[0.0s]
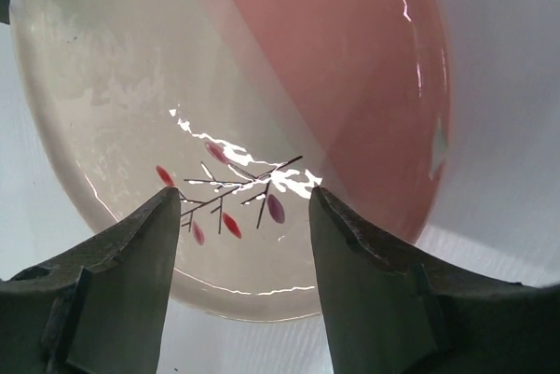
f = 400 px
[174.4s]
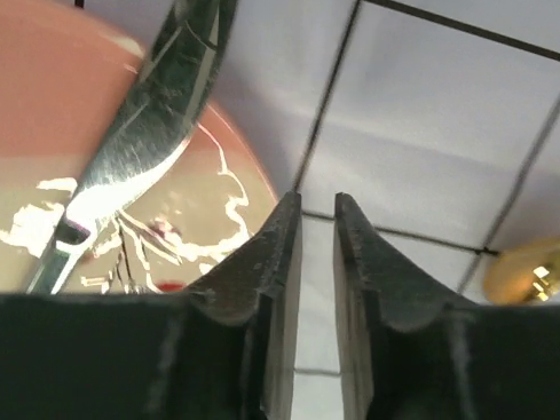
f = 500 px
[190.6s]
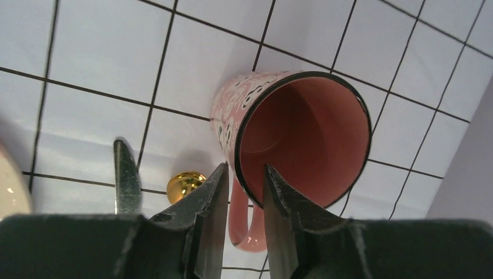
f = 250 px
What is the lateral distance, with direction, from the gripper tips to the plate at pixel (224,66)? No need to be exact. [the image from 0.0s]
Left by 8 millimetres
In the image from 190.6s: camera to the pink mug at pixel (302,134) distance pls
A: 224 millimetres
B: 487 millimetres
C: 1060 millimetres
A
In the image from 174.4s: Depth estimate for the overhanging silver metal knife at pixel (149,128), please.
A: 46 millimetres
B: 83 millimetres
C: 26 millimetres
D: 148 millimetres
D
